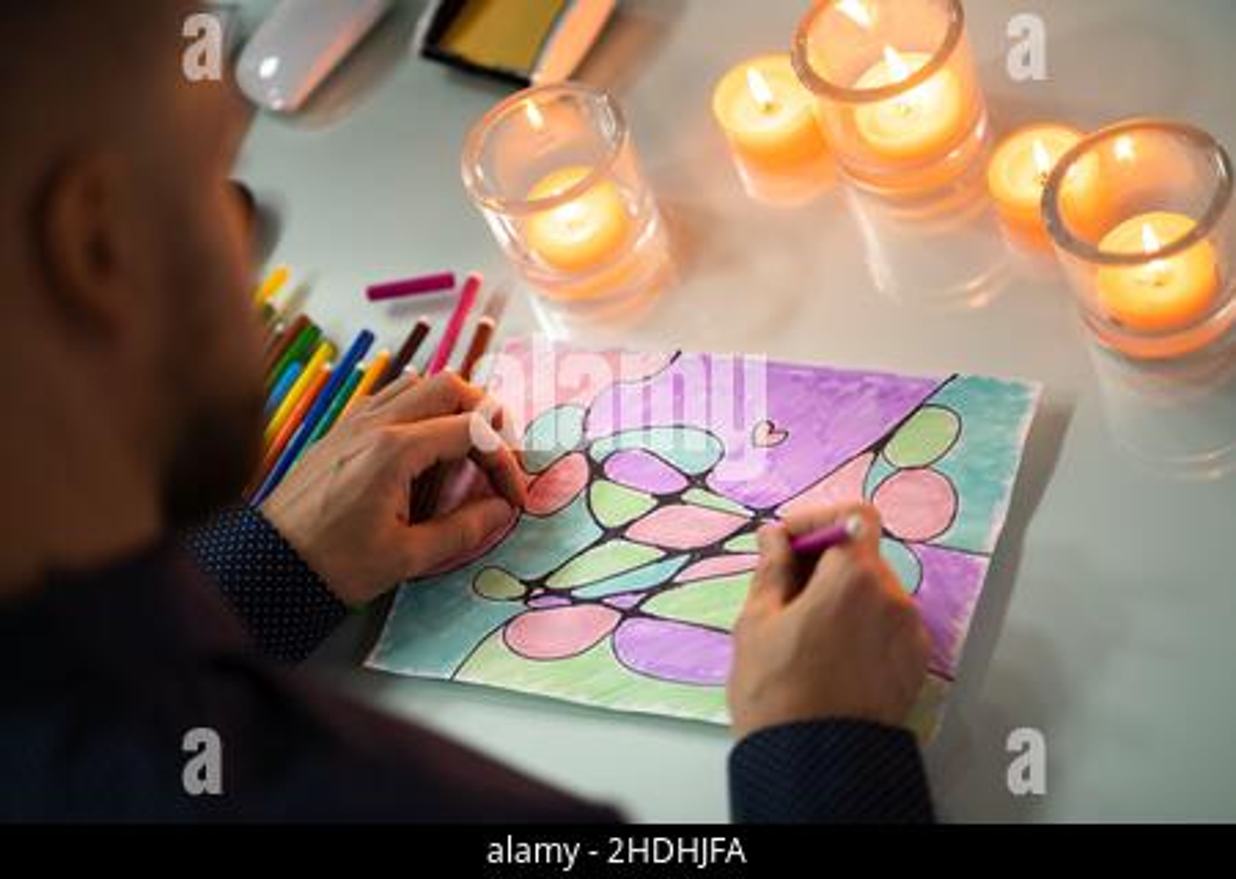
Am I right that the glass candle holder near (x=567, y=196) is closer to the camera than the spot at pixel (x=899, y=707), or not? Format: JSON
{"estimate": false}
For this image, determine the depth of the shirt cuff near (x=830, y=775). I need it in inches. Roughly is fine. Format: JSON
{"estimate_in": 36}
depth of the spot at pixel (x=907, y=75)
I need it in inches. Roughly is fine. Format: JSON
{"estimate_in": 42}
Between the shirt cuff near (x=830, y=775) and the glass candle holder near (x=567, y=196), what's the distance (inches)? Roughly is fine. Format: JSON
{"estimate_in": 12}
From the viewpoint of this shot, is the spot at pixel (x=569, y=141) under 80 in away? Format: JSON
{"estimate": true}
distance from camera to the spot at pixel (x=916, y=295) (inches)? Roughly is fine. Format: JSON
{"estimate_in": 42}
